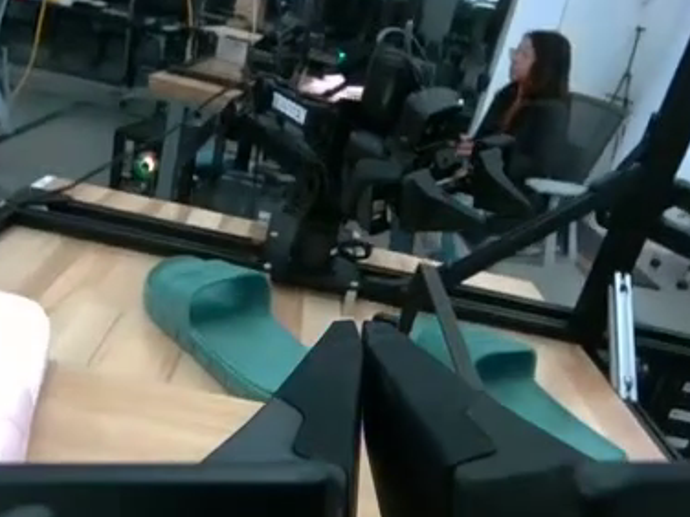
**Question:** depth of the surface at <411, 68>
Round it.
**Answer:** ~59 cm

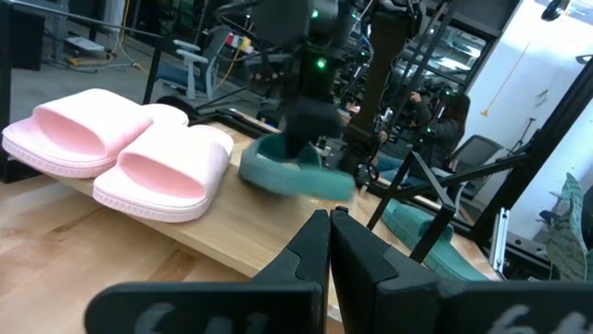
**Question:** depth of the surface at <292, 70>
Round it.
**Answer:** ~35 cm

